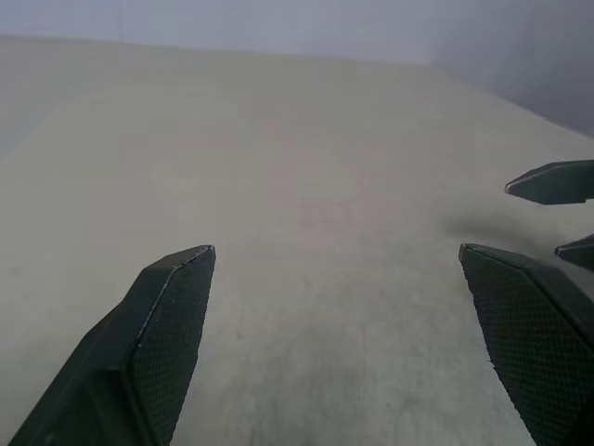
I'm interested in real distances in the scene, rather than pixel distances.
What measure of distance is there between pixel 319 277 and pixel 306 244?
0.030 metres

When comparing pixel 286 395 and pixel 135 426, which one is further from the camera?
pixel 286 395

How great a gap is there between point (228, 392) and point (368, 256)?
0.412 ft

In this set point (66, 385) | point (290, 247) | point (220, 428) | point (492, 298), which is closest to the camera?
point (66, 385)

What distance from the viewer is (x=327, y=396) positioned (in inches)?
6.38

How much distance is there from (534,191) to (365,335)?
142mm

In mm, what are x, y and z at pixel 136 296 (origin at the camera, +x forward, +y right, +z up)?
(69, -30, -14)

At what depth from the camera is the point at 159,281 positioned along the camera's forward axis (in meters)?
0.073

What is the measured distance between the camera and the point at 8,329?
16.4cm

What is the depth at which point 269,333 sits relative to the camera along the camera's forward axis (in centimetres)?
18.5

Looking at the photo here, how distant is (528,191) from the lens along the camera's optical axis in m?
0.227

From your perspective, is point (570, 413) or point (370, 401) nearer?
point (570, 413)

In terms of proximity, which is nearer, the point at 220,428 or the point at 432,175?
the point at 220,428

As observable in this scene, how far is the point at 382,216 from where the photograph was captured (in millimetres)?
281

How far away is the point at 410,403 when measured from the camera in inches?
6.43

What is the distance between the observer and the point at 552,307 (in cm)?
6.7

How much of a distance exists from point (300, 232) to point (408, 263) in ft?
0.246

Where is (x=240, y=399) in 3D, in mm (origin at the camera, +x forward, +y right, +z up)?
(156, -24, -75)

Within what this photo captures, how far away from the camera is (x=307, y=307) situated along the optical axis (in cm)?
20.2

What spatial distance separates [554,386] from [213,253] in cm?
8.1

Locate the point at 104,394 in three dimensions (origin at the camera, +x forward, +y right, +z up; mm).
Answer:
(57, -30, -27)

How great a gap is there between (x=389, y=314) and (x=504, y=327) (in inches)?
4.97

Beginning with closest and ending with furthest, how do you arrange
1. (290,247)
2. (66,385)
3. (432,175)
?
(66,385)
(290,247)
(432,175)
